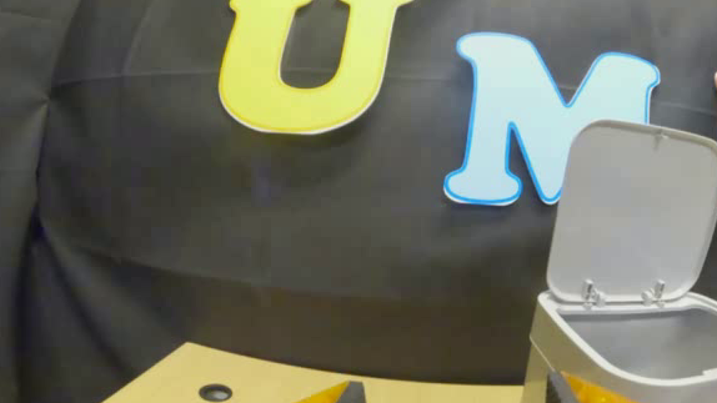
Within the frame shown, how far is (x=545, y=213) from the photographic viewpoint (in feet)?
2.06

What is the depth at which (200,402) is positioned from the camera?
0.55 metres

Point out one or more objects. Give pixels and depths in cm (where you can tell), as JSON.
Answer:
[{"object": "lid", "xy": [638, 210], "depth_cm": 33.3}, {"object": "bin", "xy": [651, 371]}]

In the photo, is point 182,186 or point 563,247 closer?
point 563,247

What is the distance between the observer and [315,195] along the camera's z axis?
69.4cm

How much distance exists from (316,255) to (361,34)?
0.45 m

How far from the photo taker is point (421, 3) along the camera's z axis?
63.9 cm

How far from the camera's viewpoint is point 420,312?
68.2cm

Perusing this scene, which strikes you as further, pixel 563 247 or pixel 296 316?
pixel 296 316

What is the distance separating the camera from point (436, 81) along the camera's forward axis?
2.117 feet

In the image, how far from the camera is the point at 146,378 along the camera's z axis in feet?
1.94

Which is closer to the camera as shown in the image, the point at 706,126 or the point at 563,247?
the point at 563,247

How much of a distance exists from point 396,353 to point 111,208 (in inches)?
27.68

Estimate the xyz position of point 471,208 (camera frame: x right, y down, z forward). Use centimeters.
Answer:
(18.9, 1.4, 65.0)

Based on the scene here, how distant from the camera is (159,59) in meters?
0.73

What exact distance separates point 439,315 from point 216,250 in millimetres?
440

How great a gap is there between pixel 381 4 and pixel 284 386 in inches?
31.33

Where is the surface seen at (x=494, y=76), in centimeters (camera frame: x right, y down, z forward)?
(22.0, -24.4, 61.8)
